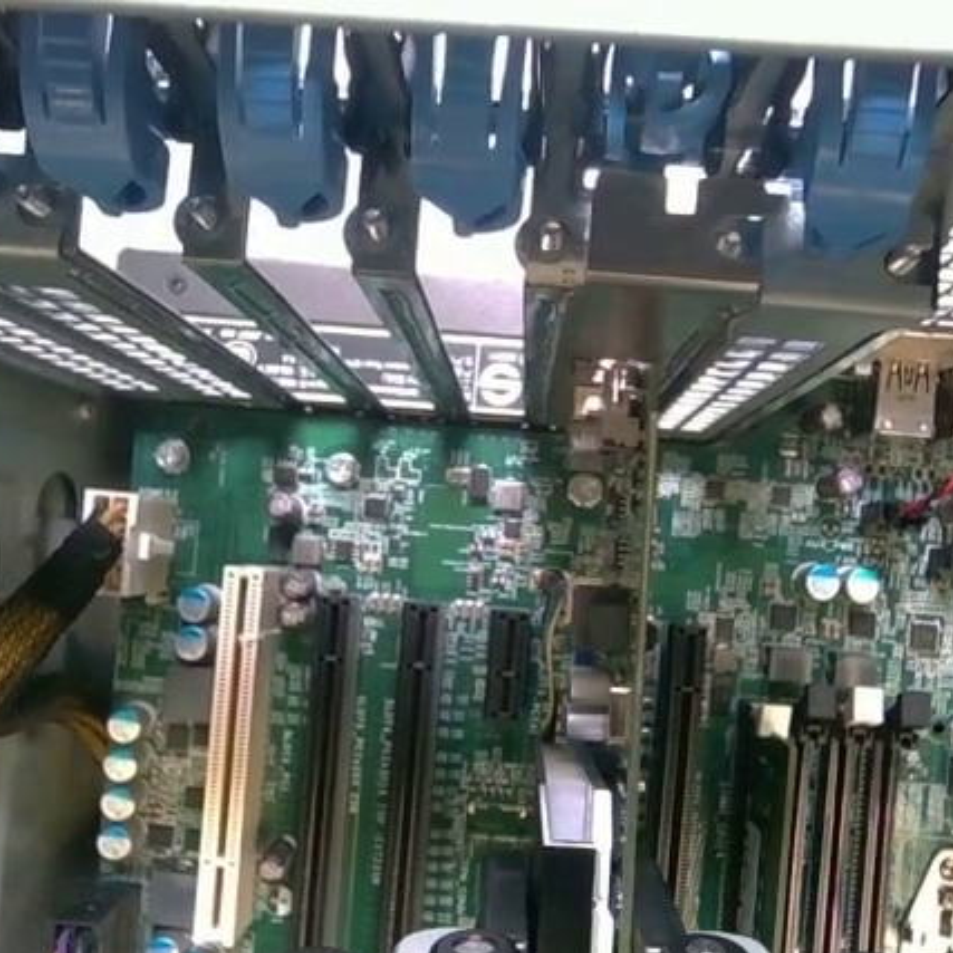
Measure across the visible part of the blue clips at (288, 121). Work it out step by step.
Real size ≈ 1.2 cm
Edge pixels: (219, 129), (337, 116)
Size in pixels = √((337 - 219)² + (129 - 116)²) = 119 px
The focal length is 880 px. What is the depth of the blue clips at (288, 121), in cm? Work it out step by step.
Depth = focal length · real size / size in pixels = 880 · 1.2 / 119 = 8.9 cm
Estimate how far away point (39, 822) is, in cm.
19.7
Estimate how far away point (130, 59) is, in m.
0.090
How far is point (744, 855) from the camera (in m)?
0.202
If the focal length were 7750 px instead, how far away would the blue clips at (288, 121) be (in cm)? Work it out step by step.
Depth = focal length · real size / size in pixels = 7750 · 1.2 / 119 = 78.2 cm
